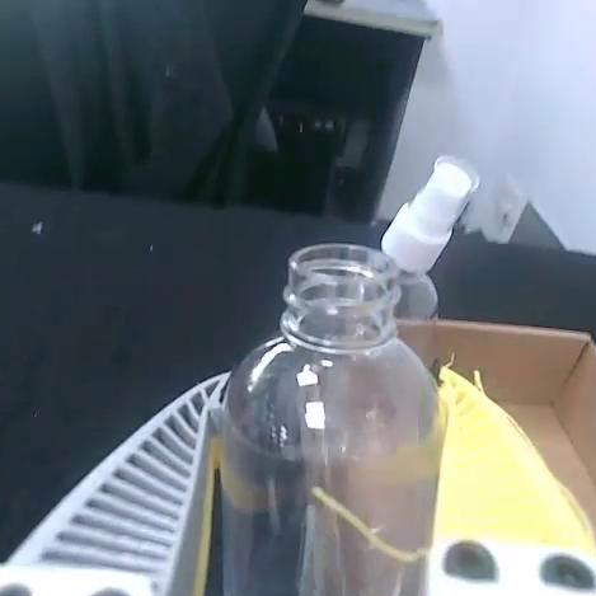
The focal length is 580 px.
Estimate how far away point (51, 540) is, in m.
0.080
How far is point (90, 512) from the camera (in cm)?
8.6
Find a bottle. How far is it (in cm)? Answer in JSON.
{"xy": [333, 428], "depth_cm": 10.2}
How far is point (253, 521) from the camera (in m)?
0.107
